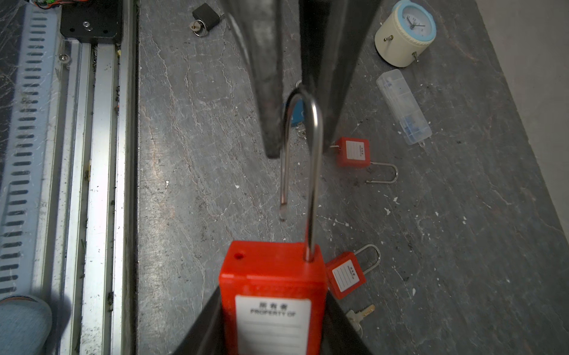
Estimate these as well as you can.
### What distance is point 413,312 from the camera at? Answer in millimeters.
303 mm

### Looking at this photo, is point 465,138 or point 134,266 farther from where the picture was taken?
point 465,138

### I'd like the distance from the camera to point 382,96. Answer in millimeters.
373 mm

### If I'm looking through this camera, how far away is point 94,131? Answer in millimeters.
250 mm

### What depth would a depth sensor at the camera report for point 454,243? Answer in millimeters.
344 mm

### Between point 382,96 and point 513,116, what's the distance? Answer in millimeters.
292 mm

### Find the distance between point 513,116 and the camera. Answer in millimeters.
438 mm

